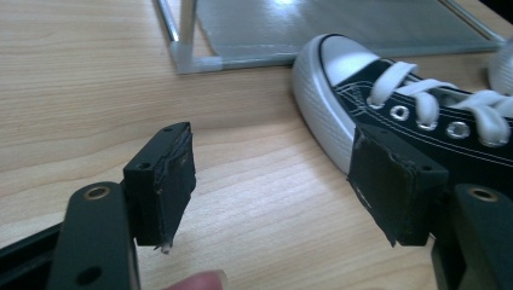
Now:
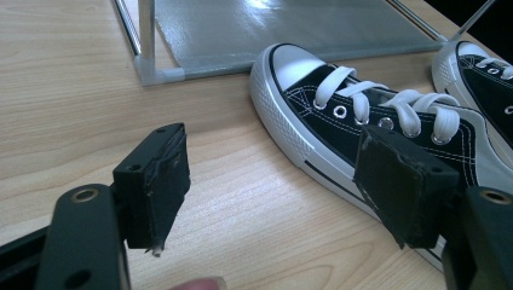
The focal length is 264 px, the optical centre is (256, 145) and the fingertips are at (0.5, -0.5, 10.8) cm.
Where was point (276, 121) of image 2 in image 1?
[323, 119]
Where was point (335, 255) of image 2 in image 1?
[388, 277]
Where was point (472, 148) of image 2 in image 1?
out of view
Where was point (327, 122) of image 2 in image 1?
[383, 124]
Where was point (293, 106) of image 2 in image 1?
[344, 104]
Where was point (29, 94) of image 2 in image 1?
[61, 77]
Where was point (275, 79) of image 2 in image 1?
[324, 72]
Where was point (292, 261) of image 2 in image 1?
[340, 281]
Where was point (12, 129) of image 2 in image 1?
[42, 113]
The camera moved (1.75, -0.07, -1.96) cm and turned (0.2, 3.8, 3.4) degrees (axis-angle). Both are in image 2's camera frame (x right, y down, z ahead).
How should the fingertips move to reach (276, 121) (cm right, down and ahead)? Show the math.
Same point in image 1: (323, 119)
Lens distortion: small
Corrected for the turn = (323, 119) rotated by (-0.2, -3.8, -3.4) degrees = (303, 117)
Shift in x = 303 − 276 = 27 px
Pixels from centre = 303 − 256 = 47 px
Depth = (focal length × move right − pixels from centre × move ahead) ÷ shift = (264 × 1.75 − 47 × (-1.96)) ÷ 27 = (462 − (-92.12)) ÷ 27 = 554.12 ÷ 27 = 20.5 cm
Right of the camera = (x − centre x) × depth ÷ focal length = (276 − 256) × 20.5 ÷ 264 = 1.6 cm
Down from the camera = (y − centre y) × depth ÷ focal length = (121 − 145) × 20.5 ÷ 264 = -1.9 cm
Offset = (right, down, depth) − fingertips = (1.6, -1.9, 20.5) − (0.5, -0.5, 10.8) = (1.1, -1.4, 9.7) cm
Between the fingers? no
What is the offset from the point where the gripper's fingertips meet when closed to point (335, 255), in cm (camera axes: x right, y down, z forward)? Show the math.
Same point in image 1: (388, 277)
Lens distortion: small
Corrected for the turn = (388, 277) rotated by (-0.2, -3.8, -3.4) degrees = (374, 267)
Shift in x = 374 − 335 = 39 px
Pixels from centre = 374 − 256 = 118 px
Depth = (focal length × move right − pixels from centre × move ahead) ÷ shift = (264 × 1.75 − 118 × (-1.96)) ÷ 39 = (462 − (-231.28)) ÷ 39 = 693.28 ÷ 39 = 17.8 cm
Right of the camera = (x − centre x) × depth ÷ focal length = (335 − 256) × 17.8 ÷ 264 = 5.3 cm
Down from the camera = (y − centre y) × depth ÷ focal length = (255 − 145) × 17.8 ÷ 264 = 7.4 cm
Offset = (right, down, depth) − fingertips = (5.3, 7.4, 17.8) − (0.5, -0.5, 10.8) = (4.8, 7.9, 7.0) cm
Between the fingers? no
